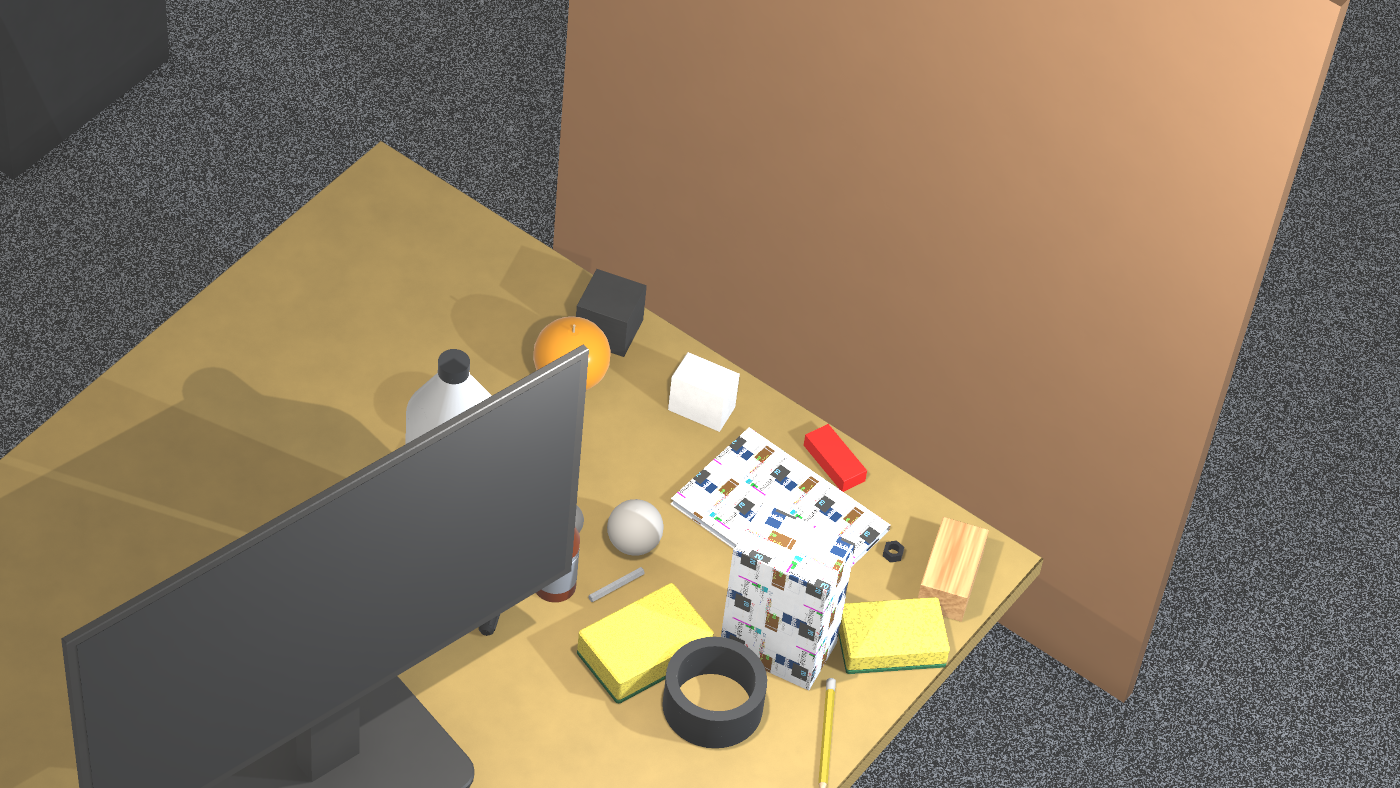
The Euclidean distance from the sponge at pixel x=640, y=641 to the block at pixel x=835, y=458 measures 0.32m.
Between the sponge at pixel x=640, y=641 and pixel x=89, y=662, the object deeper in the scene is the sponge at pixel x=640, y=641.
Measured from the camera, the block at pixel x=835, y=458 is 3.47m away.
Weighing pixel x=74, y=178 against pixel x=1071, y=45 for camera distance, the nearer is pixel x=1071, y=45.
The camera is separated from pixel x=70, y=640 by 2.73m.
Pixel x=192, y=605 has a depth from the camera of 2.82m.
The depth of pixel x=195, y=153 is 4.59m.
In this image, the depth of pixel x=599, y=300 is roughly 3.53m.
